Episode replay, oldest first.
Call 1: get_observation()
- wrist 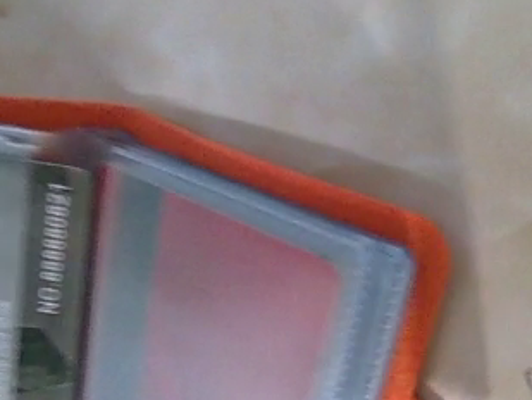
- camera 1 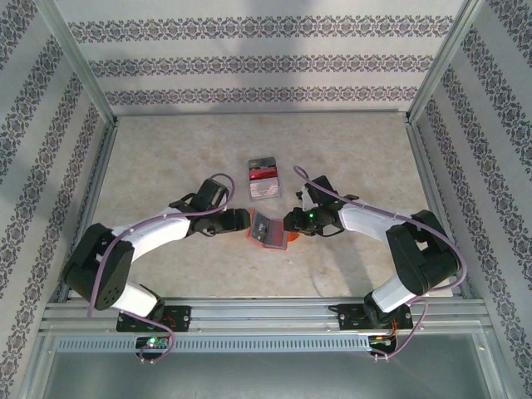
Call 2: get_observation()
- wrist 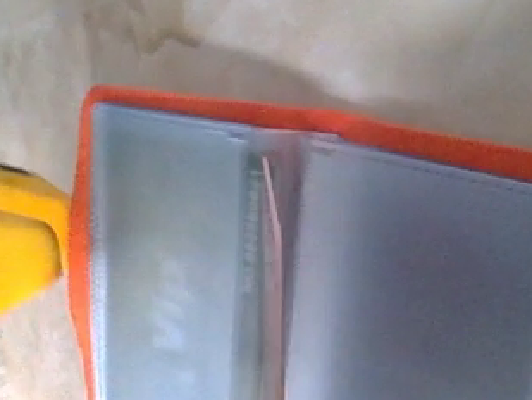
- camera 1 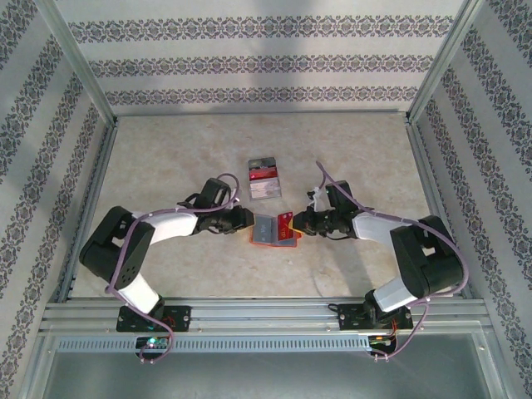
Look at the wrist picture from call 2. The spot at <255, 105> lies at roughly 148 mm from the camera.
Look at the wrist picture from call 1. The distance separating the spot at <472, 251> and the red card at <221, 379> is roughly 48 mm.
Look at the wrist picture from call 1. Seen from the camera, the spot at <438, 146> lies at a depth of 101 mm.
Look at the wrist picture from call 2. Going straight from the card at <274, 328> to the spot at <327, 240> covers 23 mm.
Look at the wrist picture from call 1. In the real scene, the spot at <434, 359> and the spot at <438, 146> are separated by 34 mm, point to point.
